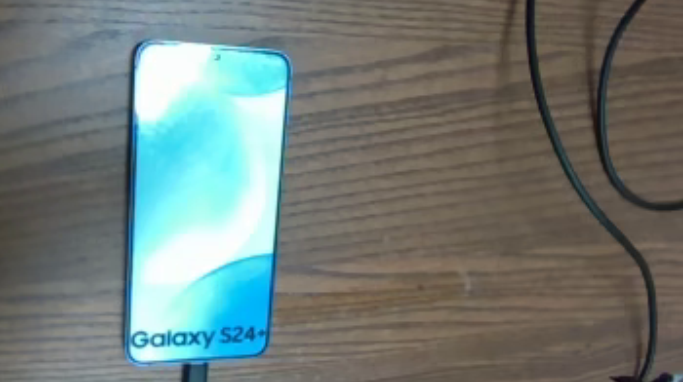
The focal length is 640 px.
Give me the width of the phone, please.
7.4 cm
For this image, determine the depth of the phone.
29.8 cm
Let me know the length of the phone.
15.7 cm
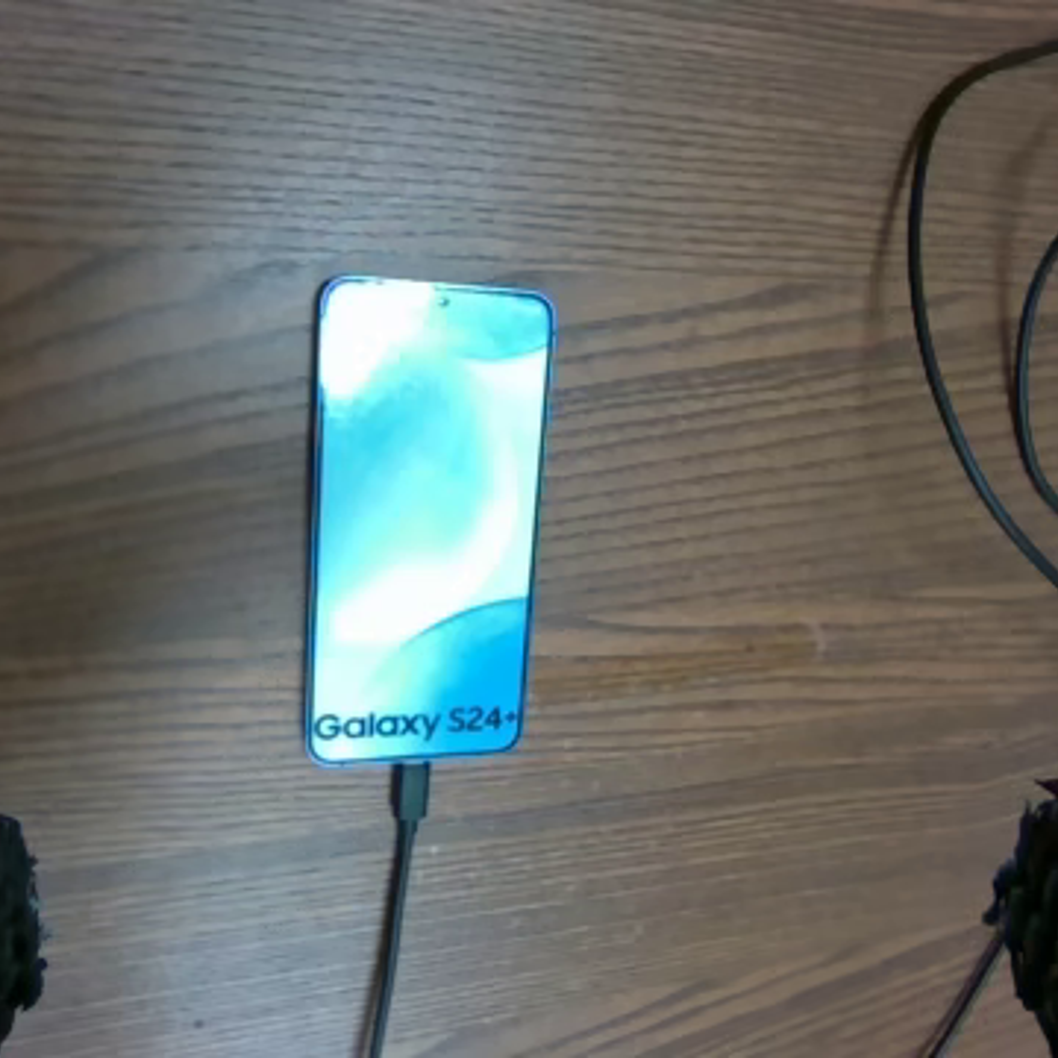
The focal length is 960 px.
For this image, determine the depth of the phone.
29.9 cm
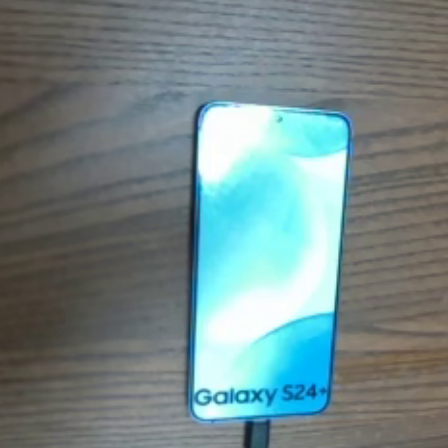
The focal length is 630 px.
For this image, determine the depth of the phone.
29.8 cm
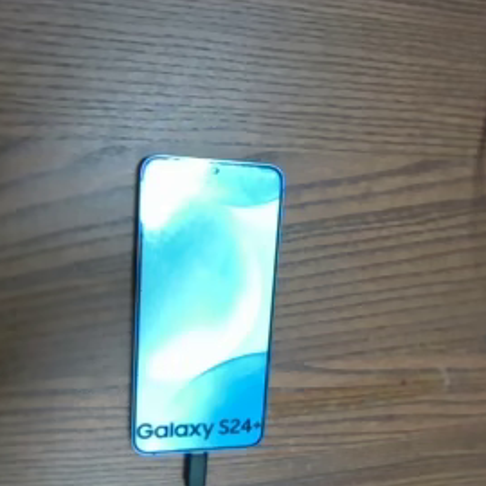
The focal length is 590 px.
For this image, determine the depth of the phone.
29.9 cm
